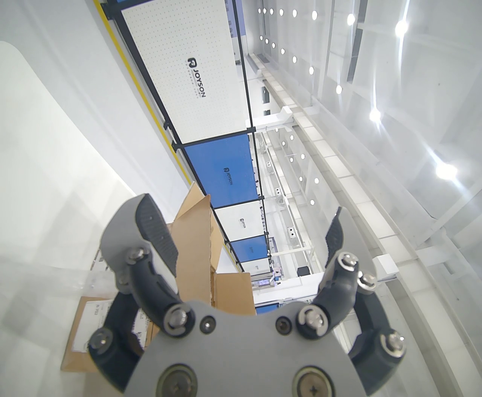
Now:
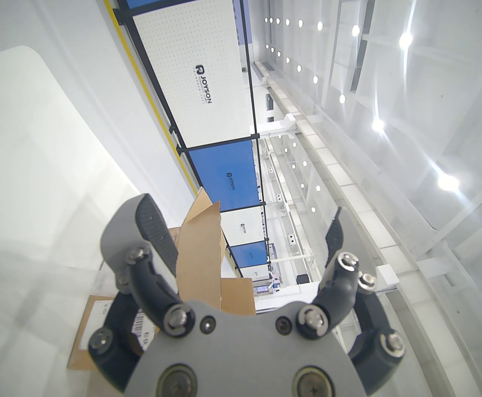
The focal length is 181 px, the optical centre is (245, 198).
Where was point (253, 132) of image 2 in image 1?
[249, 126]
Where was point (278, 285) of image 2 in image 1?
[279, 278]
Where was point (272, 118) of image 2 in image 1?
[268, 112]
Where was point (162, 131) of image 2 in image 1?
[156, 127]
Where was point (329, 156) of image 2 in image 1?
[327, 148]
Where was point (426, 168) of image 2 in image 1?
[425, 157]
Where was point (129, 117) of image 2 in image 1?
[121, 114]
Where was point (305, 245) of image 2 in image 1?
[305, 238]
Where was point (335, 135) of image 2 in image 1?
[332, 127]
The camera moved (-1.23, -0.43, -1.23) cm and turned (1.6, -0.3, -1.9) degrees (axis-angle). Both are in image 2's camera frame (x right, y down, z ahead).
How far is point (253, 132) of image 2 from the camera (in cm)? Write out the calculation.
Same point in image 1: (249, 126)
Lens distortion: small
With the camera's turn undone = (249, 126) rotated by (-1.6, 0.3, 1.9) degrees = (252, 132)
Parallax in x = 252 - 253 = -1 px, too small to triangulate
Depth ≈ 241.0 cm
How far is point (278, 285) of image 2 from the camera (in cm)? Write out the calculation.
Same point in image 1: (279, 278)
Lens distortion: small
With the camera's turn undone = (279, 278) rotated by (-1.6, 0.3, 1.9) degrees = (278, 285)
Parallax in x = 278 - 278 = 0 px, too small to triangulate
Depth ≈ 627.1 cm
